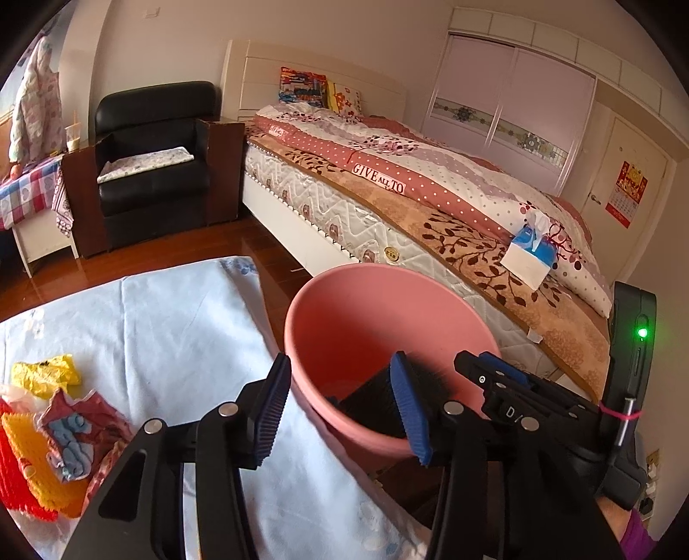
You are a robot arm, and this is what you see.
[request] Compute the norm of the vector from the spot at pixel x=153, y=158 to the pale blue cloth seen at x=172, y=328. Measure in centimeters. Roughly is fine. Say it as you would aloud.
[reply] One hundred twenty-five centimetres
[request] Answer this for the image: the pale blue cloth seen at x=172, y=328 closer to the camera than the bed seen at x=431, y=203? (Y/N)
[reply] Y
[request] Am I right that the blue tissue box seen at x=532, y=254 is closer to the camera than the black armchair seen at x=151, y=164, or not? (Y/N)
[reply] Y
